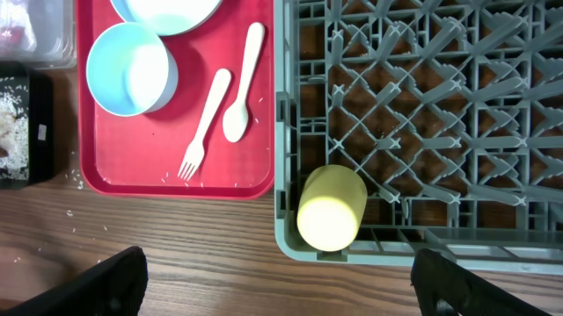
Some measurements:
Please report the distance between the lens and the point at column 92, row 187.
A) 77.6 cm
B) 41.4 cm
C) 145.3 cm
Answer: B
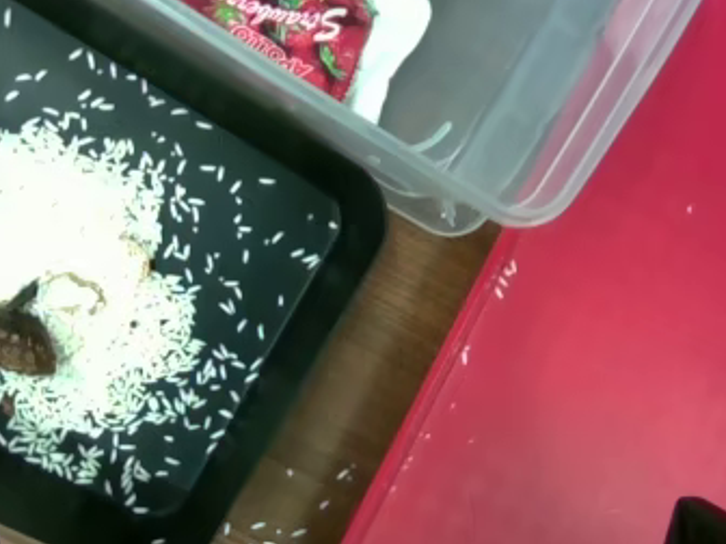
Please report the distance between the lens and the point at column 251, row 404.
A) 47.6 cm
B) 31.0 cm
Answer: B
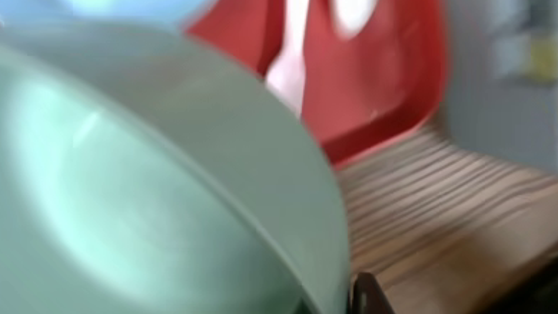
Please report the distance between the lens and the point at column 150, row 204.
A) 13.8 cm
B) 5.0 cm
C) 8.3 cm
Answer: A
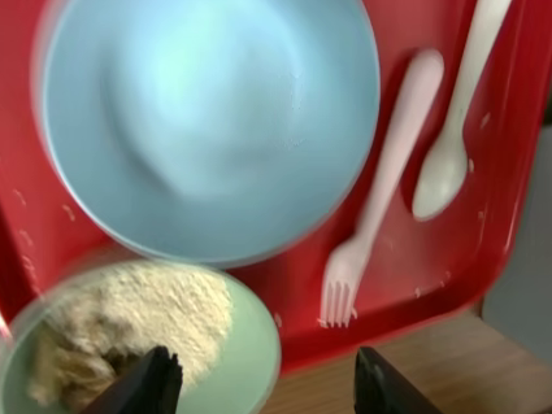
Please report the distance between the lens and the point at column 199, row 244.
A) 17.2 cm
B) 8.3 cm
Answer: A
